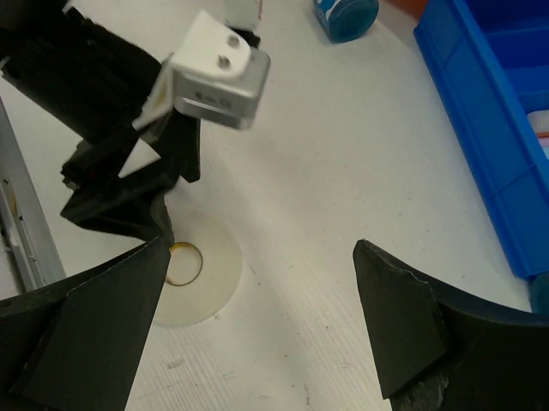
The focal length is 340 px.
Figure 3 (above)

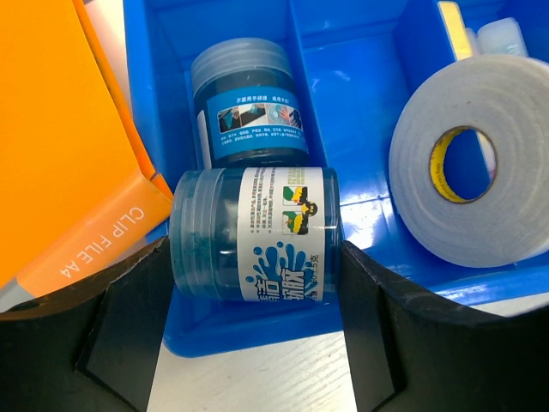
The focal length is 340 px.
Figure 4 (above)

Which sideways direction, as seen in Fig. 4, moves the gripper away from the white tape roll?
Left
